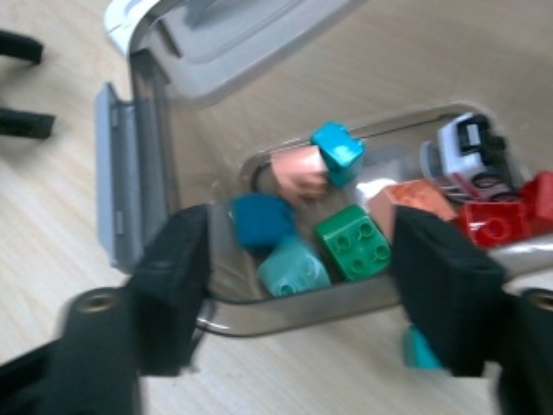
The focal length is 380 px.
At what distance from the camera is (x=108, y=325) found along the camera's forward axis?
0.060m

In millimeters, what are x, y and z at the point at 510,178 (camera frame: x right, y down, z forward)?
(145, -18, 234)

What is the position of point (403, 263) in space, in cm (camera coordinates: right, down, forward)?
(3.1, 1.4, 9.2)

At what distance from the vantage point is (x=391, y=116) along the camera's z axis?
0.947 ft

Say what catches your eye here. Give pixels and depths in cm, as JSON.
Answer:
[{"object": "small white toy car", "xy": [470, 149], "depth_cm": 20.9}]

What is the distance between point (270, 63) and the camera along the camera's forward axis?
9.26 inches

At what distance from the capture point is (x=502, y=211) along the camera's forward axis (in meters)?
0.225

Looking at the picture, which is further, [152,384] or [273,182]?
[273,182]

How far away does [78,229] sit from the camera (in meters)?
0.282

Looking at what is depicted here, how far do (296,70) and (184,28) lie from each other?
97 millimetres

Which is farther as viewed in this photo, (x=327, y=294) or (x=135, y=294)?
(x=327, y=294)

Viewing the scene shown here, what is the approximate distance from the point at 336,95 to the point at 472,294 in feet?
0.834

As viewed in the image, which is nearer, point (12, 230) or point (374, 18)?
point (374, 18)

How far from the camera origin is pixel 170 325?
0.227 ft

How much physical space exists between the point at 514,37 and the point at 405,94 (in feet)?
0.260

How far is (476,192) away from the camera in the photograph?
230 millimetres

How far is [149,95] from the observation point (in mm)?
160

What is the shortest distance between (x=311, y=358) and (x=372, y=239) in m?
0.082
